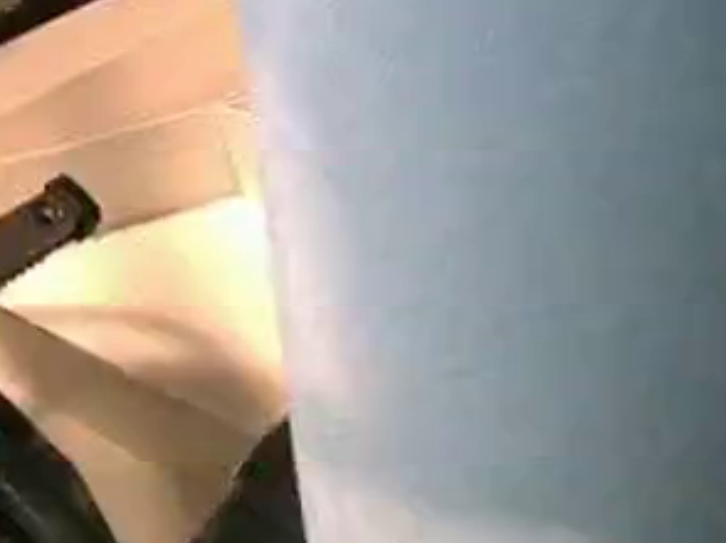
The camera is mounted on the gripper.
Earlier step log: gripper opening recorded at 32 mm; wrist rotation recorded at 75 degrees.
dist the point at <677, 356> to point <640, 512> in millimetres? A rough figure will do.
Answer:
10
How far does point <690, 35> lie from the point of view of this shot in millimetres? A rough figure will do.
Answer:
39
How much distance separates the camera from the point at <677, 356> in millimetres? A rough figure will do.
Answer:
45
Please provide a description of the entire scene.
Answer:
A smooth, blue-grey surface fills the right side of the view and hides much of what lies behind it. On the left, there is a brightly lit, warm-toned area with cream and peach surfaces. Dark parts are visible at the left edge and along the bottom.
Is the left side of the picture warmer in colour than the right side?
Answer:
Yes, the left side is warmer in colour.
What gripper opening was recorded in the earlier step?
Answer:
The recorded gripper opening was 32 mm.
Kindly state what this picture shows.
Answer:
The picture shows a close view of a plain blue-grey surface beside a brightly lit, cream-coloured area with some dark parts.
